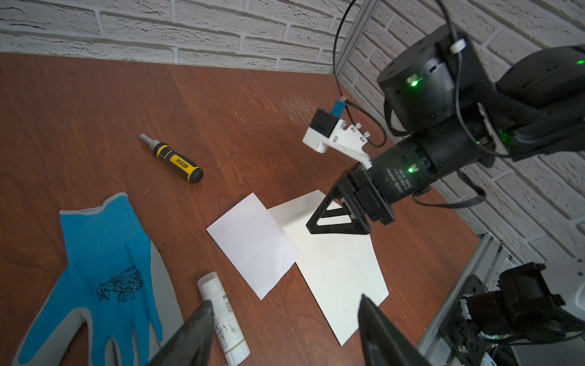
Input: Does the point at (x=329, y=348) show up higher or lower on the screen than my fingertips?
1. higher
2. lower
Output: 2
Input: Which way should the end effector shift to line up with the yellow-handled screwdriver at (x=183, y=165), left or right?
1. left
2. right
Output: 1
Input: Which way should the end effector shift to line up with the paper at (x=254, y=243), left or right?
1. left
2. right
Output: 1
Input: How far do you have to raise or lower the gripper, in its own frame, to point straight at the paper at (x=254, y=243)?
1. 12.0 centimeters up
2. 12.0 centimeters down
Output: 2
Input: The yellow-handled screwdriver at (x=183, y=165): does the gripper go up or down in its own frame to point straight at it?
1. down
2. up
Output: 1
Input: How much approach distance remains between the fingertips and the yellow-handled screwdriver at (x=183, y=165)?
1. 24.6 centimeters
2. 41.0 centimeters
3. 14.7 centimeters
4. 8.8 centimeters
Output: 1
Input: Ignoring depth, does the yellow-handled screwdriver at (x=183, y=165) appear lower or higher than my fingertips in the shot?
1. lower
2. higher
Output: 2
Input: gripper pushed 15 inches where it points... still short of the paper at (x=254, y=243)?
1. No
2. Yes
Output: 1
